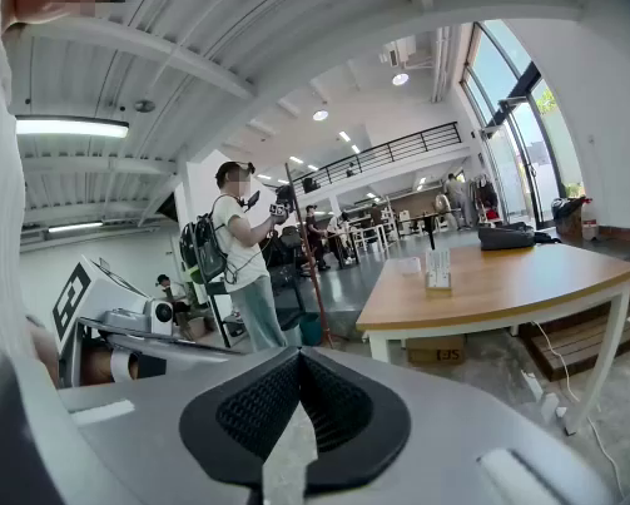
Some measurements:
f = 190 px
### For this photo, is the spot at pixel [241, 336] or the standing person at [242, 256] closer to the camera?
the standing person at [242, 256]

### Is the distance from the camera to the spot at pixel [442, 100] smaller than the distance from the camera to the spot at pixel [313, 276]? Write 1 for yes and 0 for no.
0

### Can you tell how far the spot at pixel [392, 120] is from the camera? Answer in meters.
5.35 meters

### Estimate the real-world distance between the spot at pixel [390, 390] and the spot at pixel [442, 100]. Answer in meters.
7.92 meters

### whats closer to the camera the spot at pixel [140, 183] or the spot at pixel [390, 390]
the spot at pixel [390, 390]

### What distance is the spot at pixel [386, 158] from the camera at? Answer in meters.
5.86 meters

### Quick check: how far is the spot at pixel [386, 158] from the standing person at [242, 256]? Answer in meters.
6.37 meters

